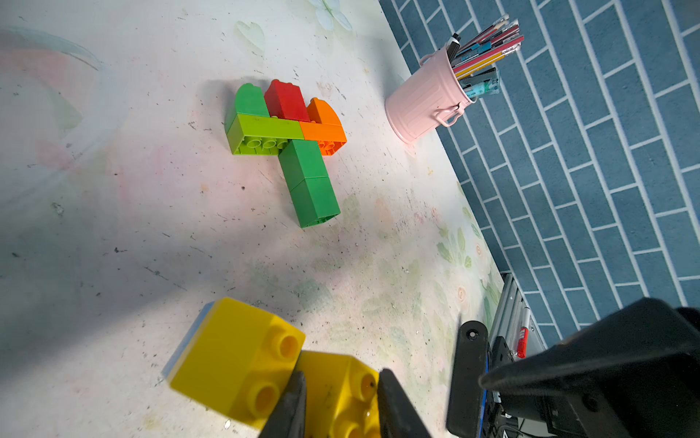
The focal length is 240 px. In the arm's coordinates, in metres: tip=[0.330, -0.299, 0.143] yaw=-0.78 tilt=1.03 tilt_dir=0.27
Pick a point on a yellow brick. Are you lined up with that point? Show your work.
Yellow brick: at (337, 364)
Going straight down, the gripper lands at: (342, 374)
Offset right in the image ≈ -0.008 m
Offset up in the image ≈ 0.004 m
Image right, in the arm's axes = (cos(yaw), sin(yaw)) = (cos(-0.78), sin(-0.78)) = (0.711, -0.703)
Image up, in the arm's axes = (-sin(yaw), cos(yaw)) = (0.703, 0.711)
Move = offset right * image right + offset up * image up = -0.008 * (0.711, -0.703) + 0.004 * (0.703, 0.711) = (-0.003, 0.008) m
Goal = tip + move = (0.330, -0.299) + (-0.003, 0.008) = (0.327, -0.291) m
Distance to move = sqrt((-0.003)^2 + 0.008^2) = 0.009 m
Lined up (within 0.02 m)? 0.009 < 0.02, so yes
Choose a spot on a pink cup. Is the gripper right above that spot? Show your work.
Pink cup: at (420, 105)
Going straight down, the gripper lands at: (342, 374)
Offset right in the image ≈ 0.224 m
Offset up in the image ≈ 0.338 m
Image right, in the arm's axes = (cos(yaw), sin(yaw)) = (cos(-0.78), sin(-0.78)) = (0.711, -0.703)
Image up, in the arm's axes = (-sin(yaw), cos(yaw)) = (0.703, 0.711)
Move = offset right * image right + offset up * image up = 0.224 * (0.711, -0.703) + 0.338 * (0.703, 0.711) = (0.397, 0.083) m
Goal = tip + move = (0.330, -0.299) + (0.397, 0.083) = (0.727, -0.216) m
Distance to move = sqrt(0.397^2 + 0.083^2) = 0.406 m
Lined up (within 0.02 m)? 0.406 >= 0.02, so no
